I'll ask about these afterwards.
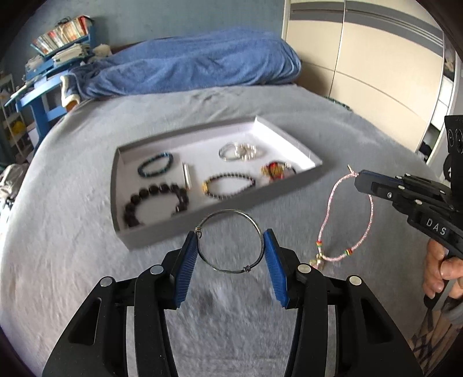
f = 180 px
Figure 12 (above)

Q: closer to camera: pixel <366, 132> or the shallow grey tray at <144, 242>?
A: the shallow grey tray at <144, 242>
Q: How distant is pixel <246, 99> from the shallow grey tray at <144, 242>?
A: roughly 0.600 metres
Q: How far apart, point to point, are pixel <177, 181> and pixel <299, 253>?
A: roughly 0.192 metres
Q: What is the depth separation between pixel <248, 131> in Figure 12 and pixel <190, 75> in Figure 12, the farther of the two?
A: roughly 0.380 metres
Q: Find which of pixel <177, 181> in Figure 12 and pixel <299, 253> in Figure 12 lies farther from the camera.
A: pixel <177, 181> in Figure 12
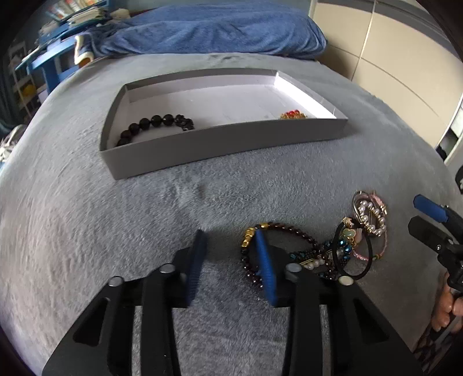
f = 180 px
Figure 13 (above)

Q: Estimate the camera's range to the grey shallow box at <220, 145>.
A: roughly 0.156 metres
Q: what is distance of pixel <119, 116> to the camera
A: roughly 0.179 metres
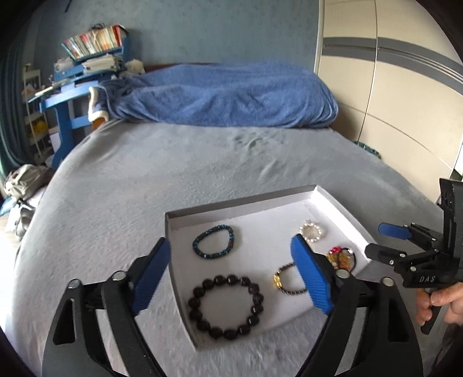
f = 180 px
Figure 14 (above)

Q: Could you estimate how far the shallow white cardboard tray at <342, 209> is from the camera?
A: roughly 0.285 metres
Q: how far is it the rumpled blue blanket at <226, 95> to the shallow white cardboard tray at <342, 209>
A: roughly 0.758 metres
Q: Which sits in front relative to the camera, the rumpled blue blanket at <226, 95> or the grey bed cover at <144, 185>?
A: the grey bed cover
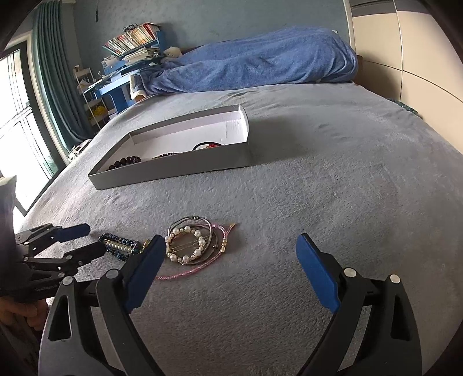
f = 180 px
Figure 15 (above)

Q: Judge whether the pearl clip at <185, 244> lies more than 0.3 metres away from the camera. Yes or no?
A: no
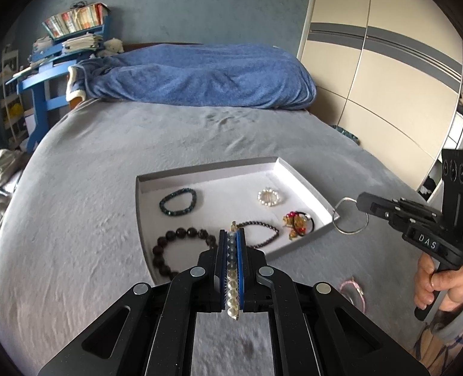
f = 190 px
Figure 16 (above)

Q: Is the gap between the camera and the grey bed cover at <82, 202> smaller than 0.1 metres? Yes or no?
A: no
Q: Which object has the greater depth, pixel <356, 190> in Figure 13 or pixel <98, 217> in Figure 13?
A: pixel <356, 190> in Figure 13
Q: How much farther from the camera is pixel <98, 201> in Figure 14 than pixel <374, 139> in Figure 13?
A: 0.039 metres
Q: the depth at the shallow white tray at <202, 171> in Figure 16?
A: roughly 0.329 metres
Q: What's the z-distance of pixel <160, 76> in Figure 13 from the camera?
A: roughly 0.231 metres
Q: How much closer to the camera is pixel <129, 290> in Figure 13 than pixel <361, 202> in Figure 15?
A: 0.094 metres
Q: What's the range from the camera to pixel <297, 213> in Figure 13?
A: roughly 0.138 metres
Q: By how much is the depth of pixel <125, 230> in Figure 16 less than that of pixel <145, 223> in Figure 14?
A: 0.037 metres
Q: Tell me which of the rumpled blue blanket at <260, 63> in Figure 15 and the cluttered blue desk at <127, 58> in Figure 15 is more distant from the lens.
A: the cluttered blue desk
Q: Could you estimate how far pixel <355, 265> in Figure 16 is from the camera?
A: roughly 0.237 metres
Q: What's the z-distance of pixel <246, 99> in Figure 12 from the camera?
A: roughly 0.598 metres
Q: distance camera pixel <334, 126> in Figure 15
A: roughly 0.304 metres
